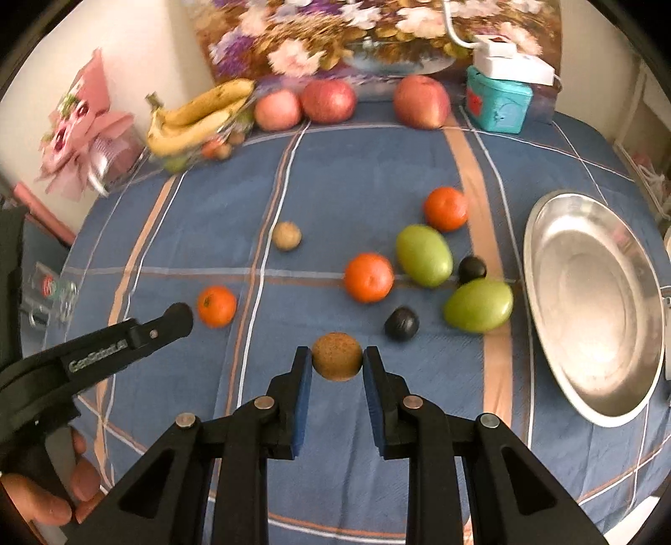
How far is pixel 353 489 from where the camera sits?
0.480ft

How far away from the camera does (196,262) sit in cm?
25.9

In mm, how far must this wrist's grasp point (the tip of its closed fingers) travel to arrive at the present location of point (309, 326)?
80

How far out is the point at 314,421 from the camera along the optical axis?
17.4 centimetres

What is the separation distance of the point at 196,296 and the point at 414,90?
35.0 cm

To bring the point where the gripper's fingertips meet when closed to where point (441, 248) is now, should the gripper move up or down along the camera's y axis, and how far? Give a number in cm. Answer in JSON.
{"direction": "up", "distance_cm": 6.5}

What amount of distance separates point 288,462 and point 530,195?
34.4cm

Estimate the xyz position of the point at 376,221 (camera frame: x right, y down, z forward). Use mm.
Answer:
(39, -62, 233)

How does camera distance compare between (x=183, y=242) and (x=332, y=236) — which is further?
(x=183, y=242)

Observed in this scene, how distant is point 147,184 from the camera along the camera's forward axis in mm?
377

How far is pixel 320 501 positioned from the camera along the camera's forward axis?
0.145m

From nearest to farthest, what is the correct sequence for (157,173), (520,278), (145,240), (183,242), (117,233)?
(520,278)
(183,242)
(145,240)
(117,233)
(157,173)

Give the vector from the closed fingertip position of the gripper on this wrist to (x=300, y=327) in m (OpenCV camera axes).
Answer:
(-0.028, -0.004, 0.078)

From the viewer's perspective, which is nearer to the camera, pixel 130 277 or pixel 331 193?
pixel 331 193

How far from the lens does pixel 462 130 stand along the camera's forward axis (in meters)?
0.268

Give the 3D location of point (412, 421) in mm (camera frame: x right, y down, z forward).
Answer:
(24, 42, 70)

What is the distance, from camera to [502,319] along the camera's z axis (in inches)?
6.04

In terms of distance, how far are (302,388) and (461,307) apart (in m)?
0.129

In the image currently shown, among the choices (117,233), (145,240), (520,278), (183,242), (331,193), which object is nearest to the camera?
(520,278)

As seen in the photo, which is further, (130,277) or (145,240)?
(145,240)

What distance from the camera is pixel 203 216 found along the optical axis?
28.8cm

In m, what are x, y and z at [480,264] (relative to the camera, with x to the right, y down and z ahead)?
(0.114, -0.018, 0.177)

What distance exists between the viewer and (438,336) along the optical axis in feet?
0.600

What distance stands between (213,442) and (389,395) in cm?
6.0

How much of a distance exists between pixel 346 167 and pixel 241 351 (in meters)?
0.221

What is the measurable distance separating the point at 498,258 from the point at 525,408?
0.131 metres

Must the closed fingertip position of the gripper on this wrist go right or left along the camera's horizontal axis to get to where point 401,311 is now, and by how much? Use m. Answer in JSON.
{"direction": "right", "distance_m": 0.046}
